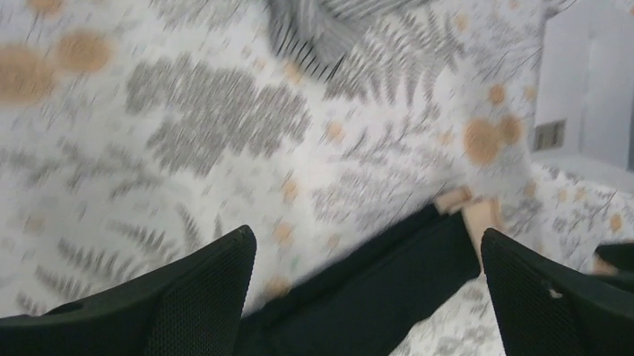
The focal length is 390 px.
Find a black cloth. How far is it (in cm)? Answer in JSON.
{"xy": [324, 334], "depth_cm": 28.6}
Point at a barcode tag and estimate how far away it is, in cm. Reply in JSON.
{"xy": [548, 133], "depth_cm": 39.3}
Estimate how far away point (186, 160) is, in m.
0.278
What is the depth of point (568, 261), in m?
0.423
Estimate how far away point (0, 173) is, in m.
0.236
